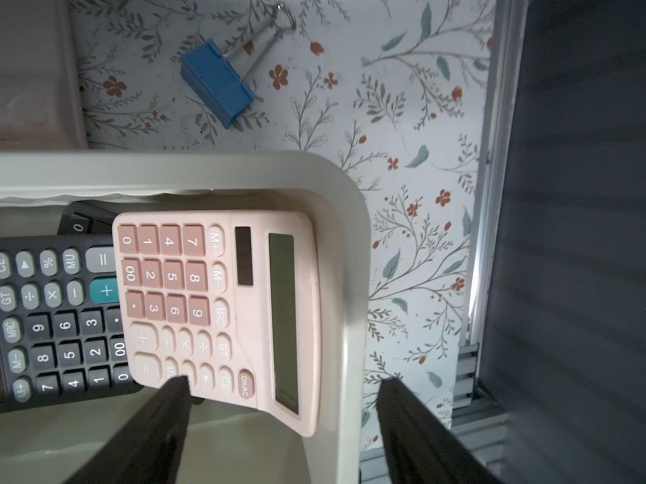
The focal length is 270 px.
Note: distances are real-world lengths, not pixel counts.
As the crow flies, pixel (352, 168) to pixel (400, 392) is 20 cm.
Looking at pixel (556, 400) and pixel (352, 168), the one further back is pixel (556, 400).
Along the camera's viewing axis, pixel (400, 392) is 9 cm out.
